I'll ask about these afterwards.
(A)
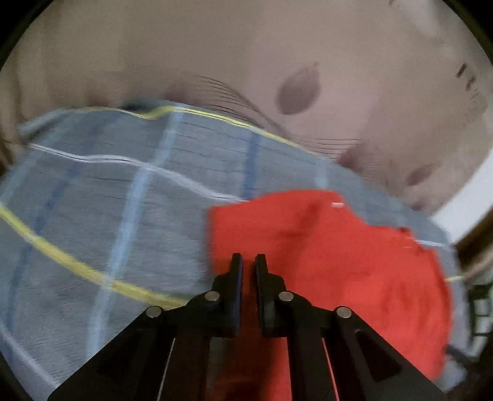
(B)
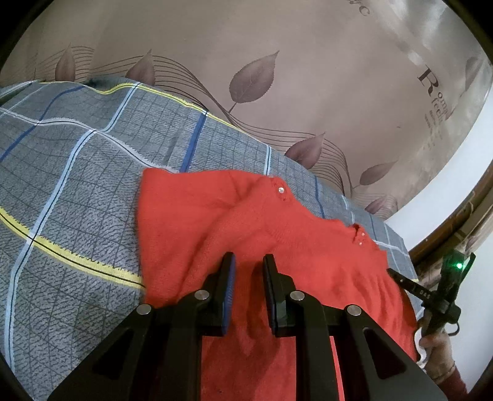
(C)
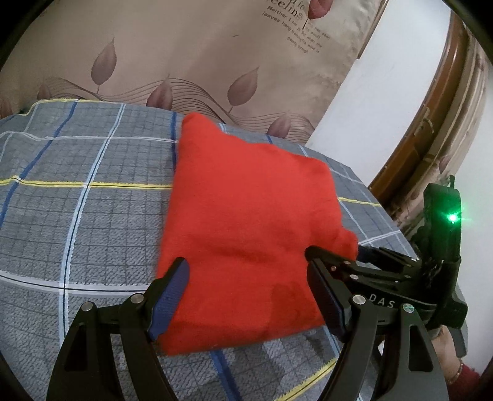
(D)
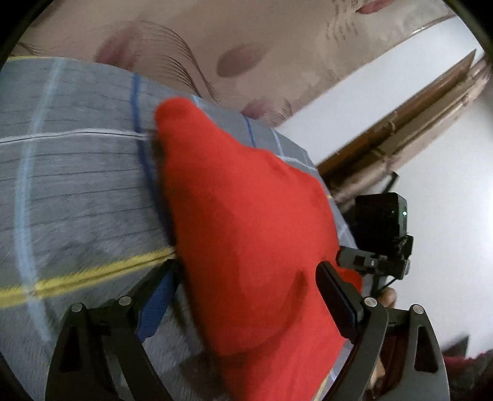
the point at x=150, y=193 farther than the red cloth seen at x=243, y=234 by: 2.5 centimetres
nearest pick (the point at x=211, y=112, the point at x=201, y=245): the point at x=201, y=245
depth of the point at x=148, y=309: 7.0 centimetres
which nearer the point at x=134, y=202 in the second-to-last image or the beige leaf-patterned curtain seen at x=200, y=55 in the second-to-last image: the point at x=134, y=202 in the second-to-last image
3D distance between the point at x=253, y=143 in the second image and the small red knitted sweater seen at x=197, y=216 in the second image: 16.7 centimetres
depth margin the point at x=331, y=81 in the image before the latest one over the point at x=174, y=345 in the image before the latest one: 26.9 centimetres
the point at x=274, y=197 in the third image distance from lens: 18.4 centimetres
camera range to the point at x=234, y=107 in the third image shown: 35.5 centimetres
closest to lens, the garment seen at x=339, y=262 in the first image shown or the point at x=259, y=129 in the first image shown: the garment seen at x=339, y=262 in the first image shown
